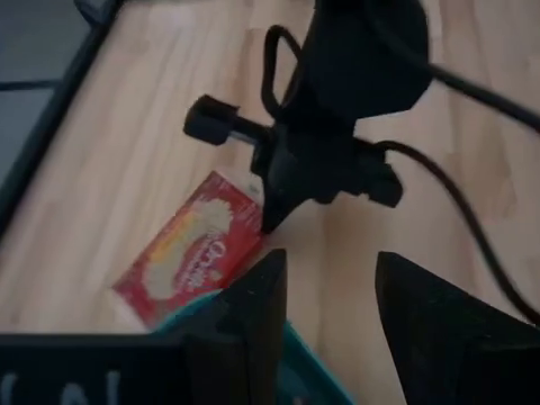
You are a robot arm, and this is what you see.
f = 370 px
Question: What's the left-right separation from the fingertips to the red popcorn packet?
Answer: Left 0.120 m.

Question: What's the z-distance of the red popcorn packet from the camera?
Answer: 0.351 m.

